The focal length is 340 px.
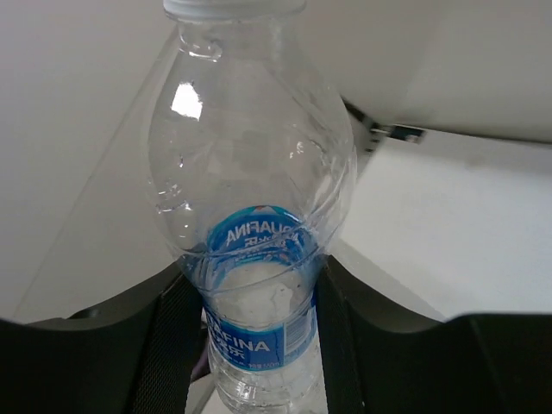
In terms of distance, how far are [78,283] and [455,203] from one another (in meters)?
0.811

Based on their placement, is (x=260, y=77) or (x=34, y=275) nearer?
(x=260, y=77)

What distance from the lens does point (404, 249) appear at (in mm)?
667

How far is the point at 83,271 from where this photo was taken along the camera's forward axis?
75.2 centimetres

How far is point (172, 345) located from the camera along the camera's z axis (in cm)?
9.1

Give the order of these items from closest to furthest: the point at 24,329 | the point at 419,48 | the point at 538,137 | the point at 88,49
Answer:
the point at 24,329 → the point at 419,48 → the point at 538,137 → the point at 88,49

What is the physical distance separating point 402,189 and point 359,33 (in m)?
0.340

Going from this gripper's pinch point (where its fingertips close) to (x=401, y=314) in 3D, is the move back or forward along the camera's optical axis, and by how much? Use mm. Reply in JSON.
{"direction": "back", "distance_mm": 73}

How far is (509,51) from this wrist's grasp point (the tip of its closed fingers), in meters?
0.432

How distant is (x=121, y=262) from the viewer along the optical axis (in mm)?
780

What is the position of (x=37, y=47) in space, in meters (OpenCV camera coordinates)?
(-0.410, -0.282, 0.573)

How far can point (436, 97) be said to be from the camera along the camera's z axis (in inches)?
23.64

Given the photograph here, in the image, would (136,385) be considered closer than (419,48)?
Yes

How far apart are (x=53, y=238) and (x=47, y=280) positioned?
0.337 feet

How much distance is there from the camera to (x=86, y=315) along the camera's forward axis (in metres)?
0.076

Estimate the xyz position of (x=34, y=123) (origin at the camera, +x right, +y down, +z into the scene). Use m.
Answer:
(-0.446, -0.163, 0.614)

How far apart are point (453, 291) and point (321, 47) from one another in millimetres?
515

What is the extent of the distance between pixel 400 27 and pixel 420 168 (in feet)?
1.077

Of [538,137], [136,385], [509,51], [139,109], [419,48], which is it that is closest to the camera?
[136,385]

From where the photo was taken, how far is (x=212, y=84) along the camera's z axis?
21.91 inches

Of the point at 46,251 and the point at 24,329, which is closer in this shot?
the point at 24,329

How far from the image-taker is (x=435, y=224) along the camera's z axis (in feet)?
2.081

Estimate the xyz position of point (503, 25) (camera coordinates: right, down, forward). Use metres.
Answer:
(0.250, -0.206, 0.368)

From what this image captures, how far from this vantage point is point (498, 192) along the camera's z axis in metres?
0.563

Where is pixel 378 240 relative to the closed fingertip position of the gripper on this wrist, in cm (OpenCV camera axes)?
(22.7, 4.4, 58.1)

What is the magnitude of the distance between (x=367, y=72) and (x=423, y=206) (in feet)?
0.941

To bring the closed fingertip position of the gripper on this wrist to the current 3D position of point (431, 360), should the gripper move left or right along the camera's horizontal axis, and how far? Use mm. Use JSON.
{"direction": "right", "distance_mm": 25}
